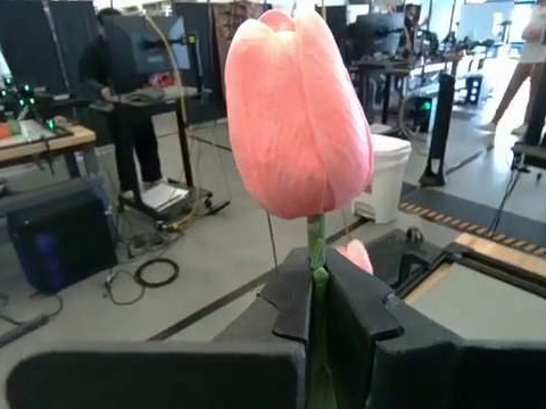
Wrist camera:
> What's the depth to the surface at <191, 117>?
5.46 meters
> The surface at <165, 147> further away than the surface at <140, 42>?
yep
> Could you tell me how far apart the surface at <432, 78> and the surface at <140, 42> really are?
3.90 meters
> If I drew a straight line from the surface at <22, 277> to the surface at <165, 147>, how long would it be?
2.40 meters
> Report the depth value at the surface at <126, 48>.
2.36 meters
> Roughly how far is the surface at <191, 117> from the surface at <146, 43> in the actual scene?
3.06 meters
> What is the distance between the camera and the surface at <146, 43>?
2.43 meters
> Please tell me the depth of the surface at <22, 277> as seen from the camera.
2.37 meters
